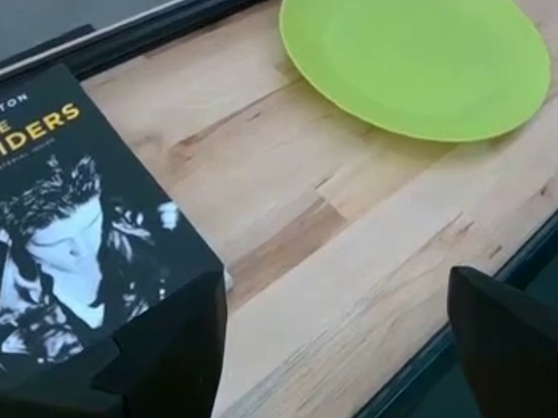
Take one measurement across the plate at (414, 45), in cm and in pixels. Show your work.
Real span ≈ 25.4 cm
Edge pixels: (284, 2), (548, 90)
Apparent span = √((548 - 284)² + (90 - 2)²) = 278 px
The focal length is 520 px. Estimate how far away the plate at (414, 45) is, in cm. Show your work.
Depth = focal length · real span / apparent span = 520 · 25.4 / 278 = 47.5 cm
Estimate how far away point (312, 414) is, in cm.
30.4
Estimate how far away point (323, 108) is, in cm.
43.7
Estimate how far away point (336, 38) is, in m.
0.482
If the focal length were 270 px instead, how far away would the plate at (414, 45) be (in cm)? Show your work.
Depth = focal length · real span / apparent span = 270 · 25.4 / 278 = 24.7 cm
